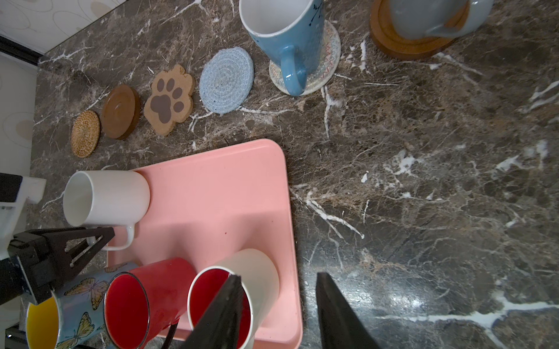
side shift to align with the cream coaster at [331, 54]:
Right by 0.074m.
the white cup L/R of the fingertips:
Left.
up-down alignment to the cream coaster, tool frame:
Up by 0.103m.
end effector approach distance the cream coaster:
0.243m.
